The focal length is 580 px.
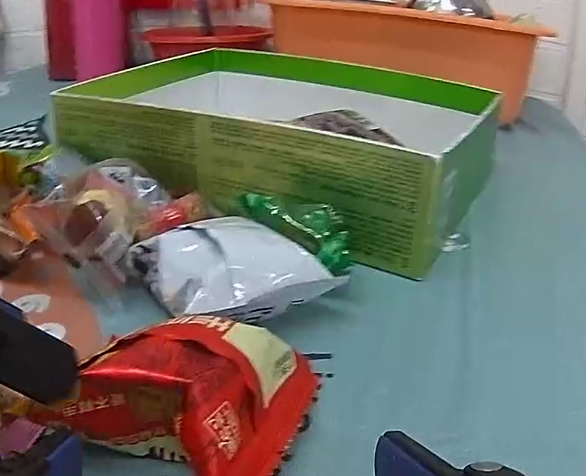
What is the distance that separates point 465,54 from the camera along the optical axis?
0.524 metres

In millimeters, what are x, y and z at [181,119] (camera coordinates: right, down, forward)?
(-64, -70, 332)

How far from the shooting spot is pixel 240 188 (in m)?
0.336

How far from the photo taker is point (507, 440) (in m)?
0.208

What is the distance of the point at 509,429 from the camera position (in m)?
0.214

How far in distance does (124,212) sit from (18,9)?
0.798m

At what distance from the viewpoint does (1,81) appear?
0.780 m

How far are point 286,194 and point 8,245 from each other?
15.0cm

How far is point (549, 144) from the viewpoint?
55.1 cm

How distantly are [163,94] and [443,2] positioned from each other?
0.279 m

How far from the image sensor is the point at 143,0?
0.798 metres

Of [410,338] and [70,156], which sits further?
[70,156]

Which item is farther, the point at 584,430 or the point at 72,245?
the point at 72,245

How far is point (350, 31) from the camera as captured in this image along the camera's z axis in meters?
0.546

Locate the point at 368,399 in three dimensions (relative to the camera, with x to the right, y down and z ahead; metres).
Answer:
(0.031, 0.064, 0.225)

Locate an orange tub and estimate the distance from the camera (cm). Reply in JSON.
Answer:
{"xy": [402, 37], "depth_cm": 53.1}

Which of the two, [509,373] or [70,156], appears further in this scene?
[70,156]

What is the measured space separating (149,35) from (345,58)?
1.008 ft
